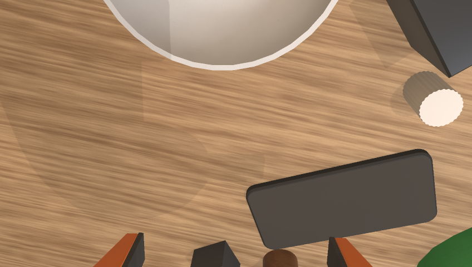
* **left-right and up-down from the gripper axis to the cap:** 12 cm right; 5 cm up
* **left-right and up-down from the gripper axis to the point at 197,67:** 2 cm left; 7 cm up
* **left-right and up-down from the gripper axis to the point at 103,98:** 10 cm left; 4 cm up
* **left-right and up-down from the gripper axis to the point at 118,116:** 9 cm left; 3 cm up
